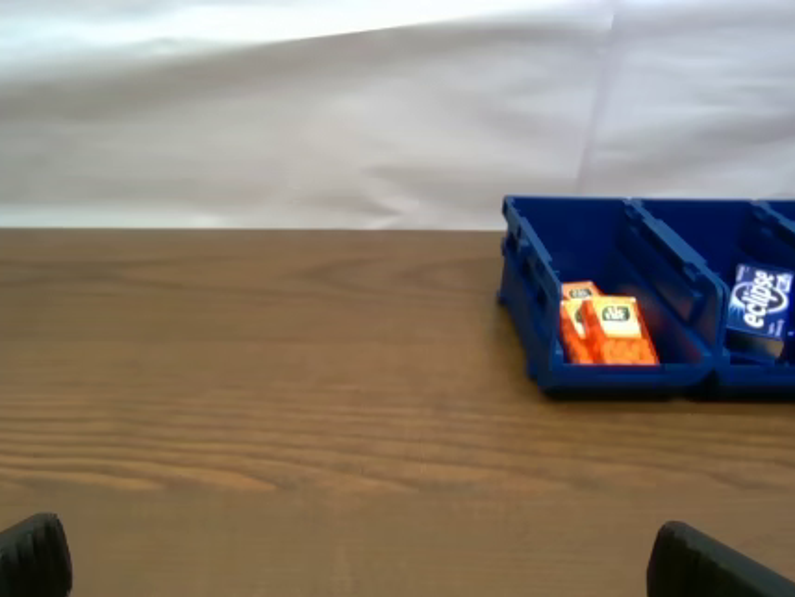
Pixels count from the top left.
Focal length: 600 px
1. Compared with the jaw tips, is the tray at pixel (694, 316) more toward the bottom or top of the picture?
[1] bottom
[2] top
2
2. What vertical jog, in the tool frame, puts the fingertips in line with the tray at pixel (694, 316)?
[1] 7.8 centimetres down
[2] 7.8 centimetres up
1
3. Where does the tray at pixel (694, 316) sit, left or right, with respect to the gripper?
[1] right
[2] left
1
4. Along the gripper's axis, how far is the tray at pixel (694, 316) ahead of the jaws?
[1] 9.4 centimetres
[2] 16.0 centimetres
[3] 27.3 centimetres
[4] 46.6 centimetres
3
